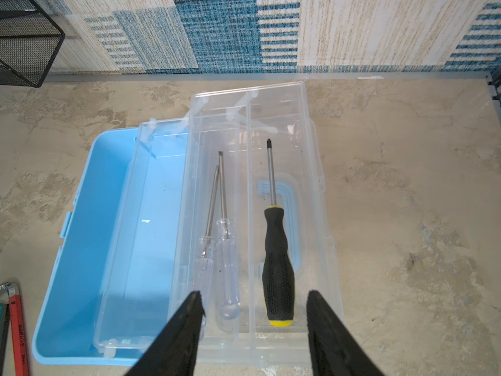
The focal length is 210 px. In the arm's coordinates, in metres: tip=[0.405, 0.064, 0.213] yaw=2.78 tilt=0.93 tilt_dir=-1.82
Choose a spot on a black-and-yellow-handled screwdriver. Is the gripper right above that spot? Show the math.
Black-and-yellow-handled screwdriver: pixel (277, 276)
Where the gripper would land: (265, 302)
Offset right in the image ≈ 0.010 m
Offset up in the image ≈ 0.017 m
Image right, in the arm's axes = (cos(yaw), sin(yaw)) = (cos(2.78), sin(2.78)) = (-0.935, 0.354)
Image up, in the arm's axes = (-sin(yaw), cos(yaw)) = (-0.354, -0.935)
Move = offset right * image right + offset up * image up = 0.010 * (-0.935, 0.354) + 0.017 * (-0.354, -0.935) = (-0.015, -0.012) m
New position = tip + move = (0.405, 0.064) + (-0.015, -0.012) = (0.390, 0.052) m
Distance to move = sqrt((-0.015)^2 + (-0.012)^2) = 0.019 m
Lined up (within 0.02 m)? 0.019 < 0.02, so yes
